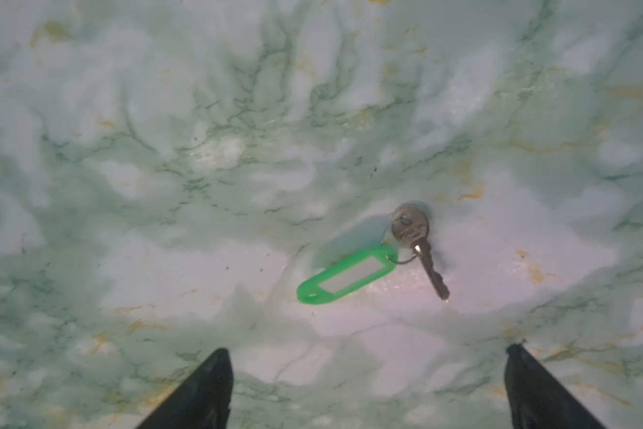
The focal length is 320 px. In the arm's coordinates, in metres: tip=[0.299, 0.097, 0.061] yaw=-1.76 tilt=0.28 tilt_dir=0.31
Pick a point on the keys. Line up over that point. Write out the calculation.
Keys: pixel (346, 275)
Going straight down, the gripper lands at: (377, 276)
Offset right in the picture ≈ -0.014 m
Offset up in the picture ≈ -0.001 m
Picture right, in the arm's axes = (cos(yaw), sin(yaw)) = (cos(-1.76), sin(-1.76)) = (-0.188, -0.982)
Picture up, in the arm's axes = (-sin(yaw), cos(yaw)) = (0.982, -0.188)
Move = offset right × picture right + offset up × picture up = -0.014 × (-0.188, -0.982) + (-0.001) × (0.982, -0.188) = (0.002, 0.014) m
New position = tip + move = (0.299, 0.097) + (0.002, 0.014) = (0.301, 0.111) m
Distance to move = √(0.002² + 0.014²) = 0.014 m
Lined up before moving (within 0.02 m)? 0.014 < 0.02, so yes
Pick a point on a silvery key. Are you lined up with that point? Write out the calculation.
Silvery key: pixel (415, 232)
Going straight down, the gripper lands at: (377, 276)
Offset right in the picture ≈ 0.016 m
Offset up in the picture ≈ 0.021 m
Picture right, in the arm's axes = (cos(yaw), sin(yaw)) = (cos(-1.76), sin(-1.76)) = (-0.188, -0.982)
Picture up, in the arm's axes = (-sin(yaw), cos(yaw)) = (0.982, -0.188)
Move = offset right × picture right + offset up × picture up = 0.016 × (-0.188, -0.982) + 0.021 × (0.982, -0.188) = (0.018, -0.020) m
New position = tip + move = (0.299, 0.097) + (0.018, -0.020) = (0.317, 0.077) m
Distance to move = √(0.018² + (-0.020)²) = 0.027 m
Lined up (within 0.02 m)? 0.027 ≥ 0.02, so no
